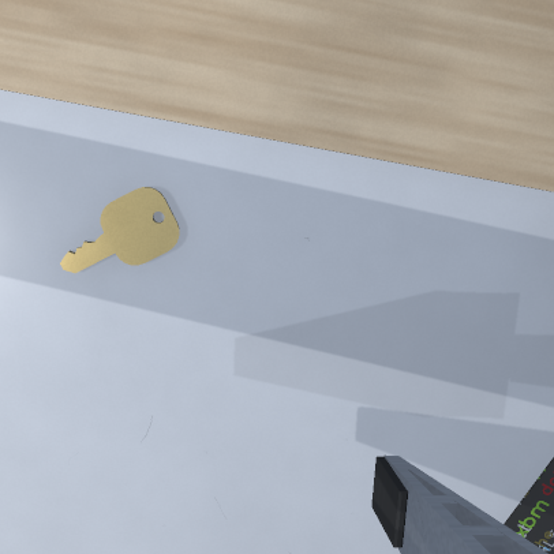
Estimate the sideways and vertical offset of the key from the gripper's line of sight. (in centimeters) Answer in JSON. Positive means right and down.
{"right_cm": -2.0, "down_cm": -4.7}

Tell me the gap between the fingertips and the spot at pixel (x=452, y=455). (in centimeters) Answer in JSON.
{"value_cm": 13.2}

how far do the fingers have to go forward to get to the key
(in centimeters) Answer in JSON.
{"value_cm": 7.3}

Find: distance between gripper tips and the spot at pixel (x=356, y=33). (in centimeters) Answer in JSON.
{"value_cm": 14.4}

